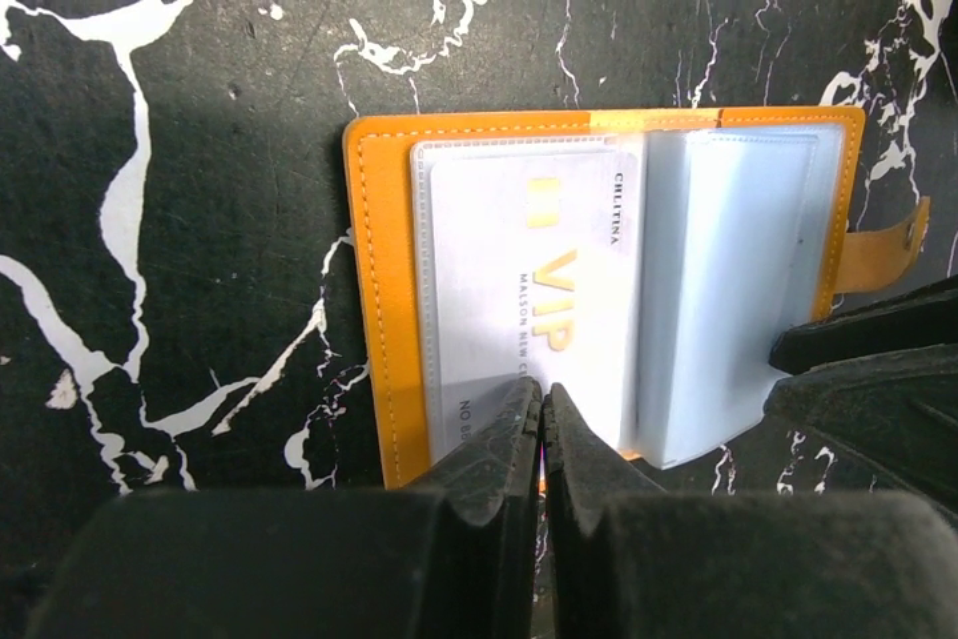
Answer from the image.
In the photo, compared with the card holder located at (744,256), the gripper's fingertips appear lower.
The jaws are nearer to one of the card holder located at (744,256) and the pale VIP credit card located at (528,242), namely the pale VIP credit card.
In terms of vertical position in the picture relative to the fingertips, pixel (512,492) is further down.
